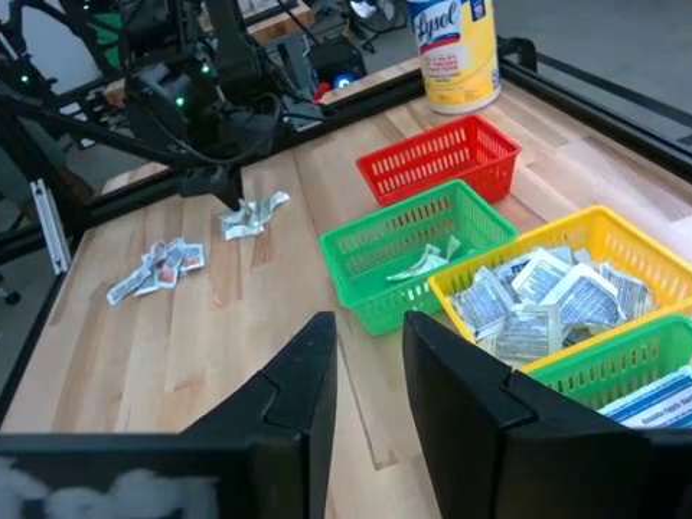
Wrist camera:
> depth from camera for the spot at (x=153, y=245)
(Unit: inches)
26.3 inches
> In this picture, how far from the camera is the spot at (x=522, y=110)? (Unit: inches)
25.2 inches
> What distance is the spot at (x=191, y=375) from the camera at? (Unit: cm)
44.7 centimetres
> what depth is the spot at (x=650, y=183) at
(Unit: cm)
45.7 centimetres
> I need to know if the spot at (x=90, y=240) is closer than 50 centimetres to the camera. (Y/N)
N
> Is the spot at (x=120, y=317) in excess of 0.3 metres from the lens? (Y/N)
Y
